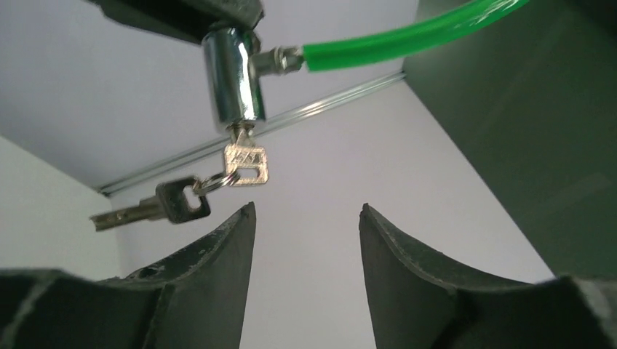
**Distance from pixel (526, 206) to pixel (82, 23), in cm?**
My estimate is 138.5 cm.

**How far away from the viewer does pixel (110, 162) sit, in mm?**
About 801 mm.

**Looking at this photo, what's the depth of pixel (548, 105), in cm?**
Around 107.0 cm.

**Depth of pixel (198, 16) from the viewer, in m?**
I'd estimate 0.126 m.

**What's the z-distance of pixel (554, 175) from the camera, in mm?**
1074 mm, roughly.

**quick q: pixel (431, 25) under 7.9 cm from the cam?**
No.

